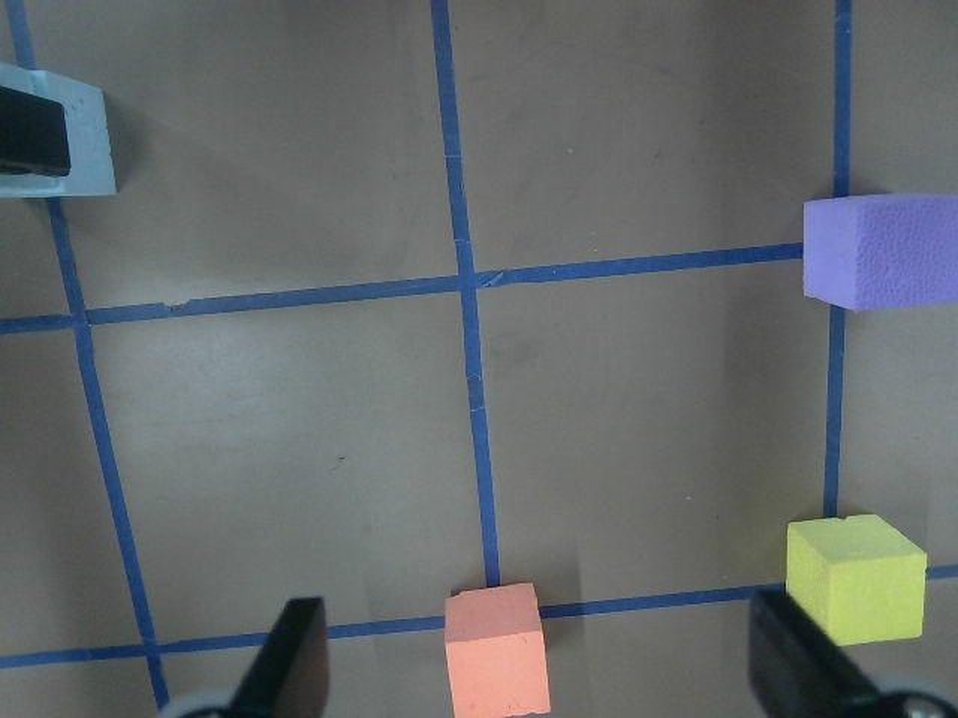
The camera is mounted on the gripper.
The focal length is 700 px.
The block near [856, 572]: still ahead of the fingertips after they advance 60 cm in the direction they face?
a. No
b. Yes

a

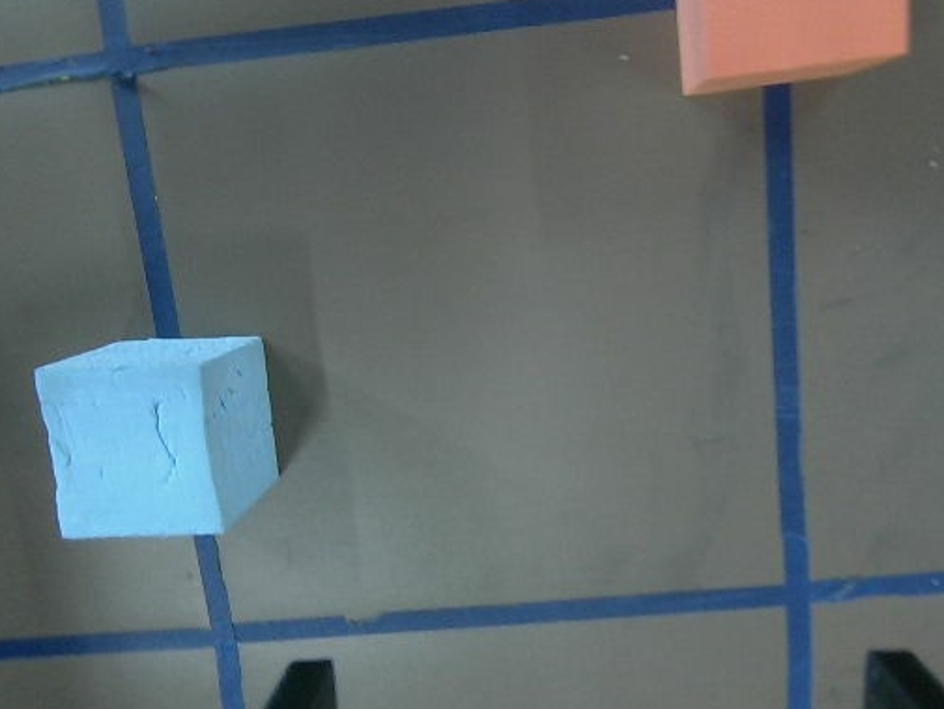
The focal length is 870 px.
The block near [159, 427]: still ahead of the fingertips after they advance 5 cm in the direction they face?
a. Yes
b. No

a

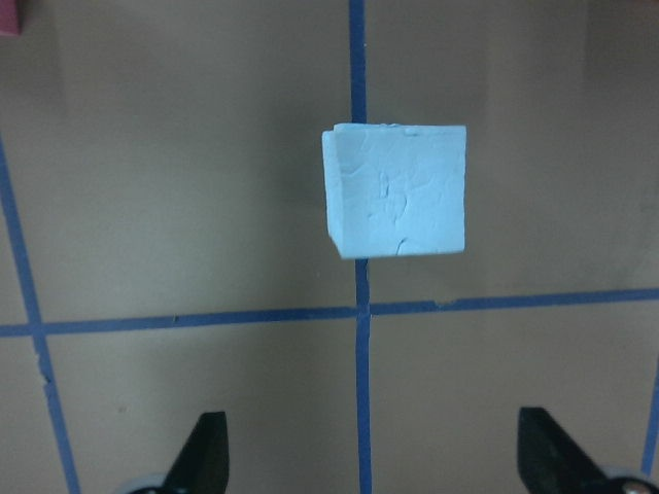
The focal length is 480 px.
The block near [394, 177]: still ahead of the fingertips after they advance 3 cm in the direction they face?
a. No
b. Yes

b

